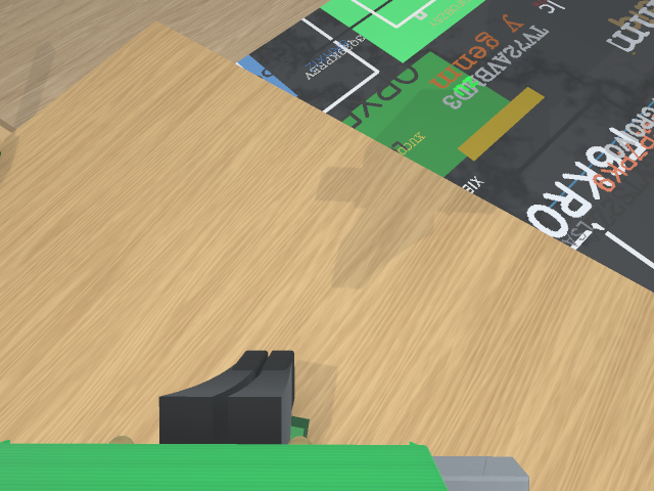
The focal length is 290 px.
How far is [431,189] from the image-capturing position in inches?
6.97

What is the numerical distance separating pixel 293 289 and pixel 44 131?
0.23 meters

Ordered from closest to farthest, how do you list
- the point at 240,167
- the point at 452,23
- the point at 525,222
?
the point at 525,222 < the point at 240,167 < the point at 452,23

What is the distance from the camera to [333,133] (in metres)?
0.20

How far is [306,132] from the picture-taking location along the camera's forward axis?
0.653 feet

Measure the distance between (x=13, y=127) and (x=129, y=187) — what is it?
1743 mm

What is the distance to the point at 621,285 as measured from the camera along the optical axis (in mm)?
150

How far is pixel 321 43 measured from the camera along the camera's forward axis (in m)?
0.23

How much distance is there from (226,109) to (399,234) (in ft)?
0.51

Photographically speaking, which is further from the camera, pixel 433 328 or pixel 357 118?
pixel 357 118

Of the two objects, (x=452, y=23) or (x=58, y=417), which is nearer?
(x=58, y=417)

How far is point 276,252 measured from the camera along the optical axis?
0.17 metres

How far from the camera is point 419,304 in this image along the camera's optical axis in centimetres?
15.4

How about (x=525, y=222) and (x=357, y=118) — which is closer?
(x=525, y=222)

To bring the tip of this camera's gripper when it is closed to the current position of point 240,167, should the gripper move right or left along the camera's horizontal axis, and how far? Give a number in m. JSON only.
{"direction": "left", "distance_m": 0.036}

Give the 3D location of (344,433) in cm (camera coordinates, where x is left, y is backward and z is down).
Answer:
(-0.8, -13.6, 8.8)

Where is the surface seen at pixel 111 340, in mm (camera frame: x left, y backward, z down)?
(118, -160, 52)

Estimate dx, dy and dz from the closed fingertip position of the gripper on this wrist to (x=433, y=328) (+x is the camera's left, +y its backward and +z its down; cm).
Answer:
(-7.7, -4.0, -0.6)

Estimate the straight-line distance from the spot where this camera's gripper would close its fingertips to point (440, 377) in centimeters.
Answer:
8.5

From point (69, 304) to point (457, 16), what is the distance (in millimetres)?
336

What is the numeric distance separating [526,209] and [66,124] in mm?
324

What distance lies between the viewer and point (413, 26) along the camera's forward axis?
0.747 feet

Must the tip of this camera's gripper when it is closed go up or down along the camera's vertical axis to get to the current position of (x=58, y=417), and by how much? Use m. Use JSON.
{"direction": "down", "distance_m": 0.039}

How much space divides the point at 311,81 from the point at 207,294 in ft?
0.55

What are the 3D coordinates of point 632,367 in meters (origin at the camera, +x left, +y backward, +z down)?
(-0.144, -0.137, 0.058)

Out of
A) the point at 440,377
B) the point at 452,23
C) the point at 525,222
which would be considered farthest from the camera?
the point at 452,23

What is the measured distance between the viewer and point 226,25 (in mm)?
1426
